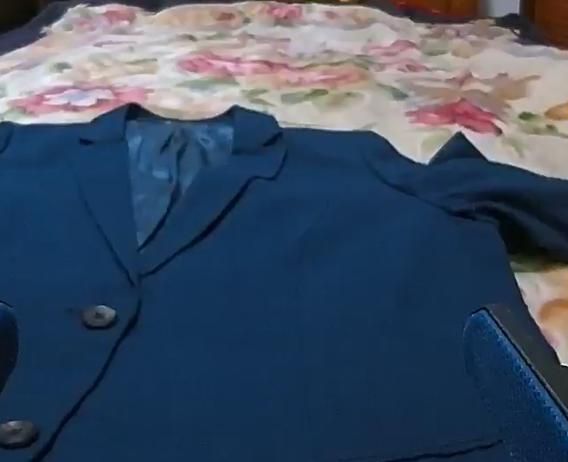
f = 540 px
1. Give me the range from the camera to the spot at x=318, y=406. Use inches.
The spot at x=318, y=406 sits about 8.7 inches away.
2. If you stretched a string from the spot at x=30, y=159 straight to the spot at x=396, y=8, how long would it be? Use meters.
Straight line: 1.388 meters.
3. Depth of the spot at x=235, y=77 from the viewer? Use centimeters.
I'd say 86.8 centimeters.
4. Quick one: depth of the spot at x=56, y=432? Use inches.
Roughly 7.5 inches.
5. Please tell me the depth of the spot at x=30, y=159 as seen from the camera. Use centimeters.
Somewhere near 46.4 centimeters.
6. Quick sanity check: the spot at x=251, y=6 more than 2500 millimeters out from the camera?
no
